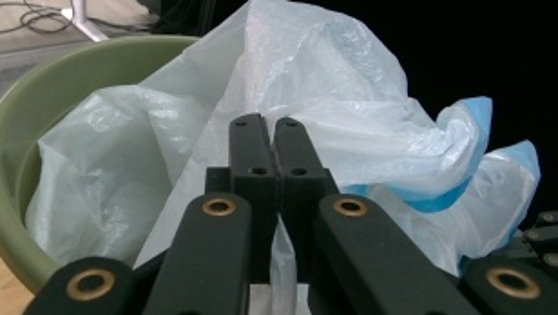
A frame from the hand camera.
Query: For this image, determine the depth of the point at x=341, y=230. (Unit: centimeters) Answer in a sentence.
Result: In this image, the depth of the point at x=341, y=230 is roughly 7.1 cm.
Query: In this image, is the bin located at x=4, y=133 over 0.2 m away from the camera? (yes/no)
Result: no
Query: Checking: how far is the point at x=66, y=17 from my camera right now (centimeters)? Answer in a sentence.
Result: The point at x=66, y=17 lies at roughly 191.7 cm from the camera.
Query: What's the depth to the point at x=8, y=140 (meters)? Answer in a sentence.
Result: The camera is separated from the point at x=8, y=140 by 0.160 m.
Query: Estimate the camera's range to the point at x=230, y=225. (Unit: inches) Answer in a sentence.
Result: The camera sees the point at x=230, y=225 at a depth of 2.8 in.
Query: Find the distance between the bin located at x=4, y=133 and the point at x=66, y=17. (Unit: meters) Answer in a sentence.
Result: The bin located at x=4, y=133 and the point at x=66, y=17 sit about 2.135 m from each other.
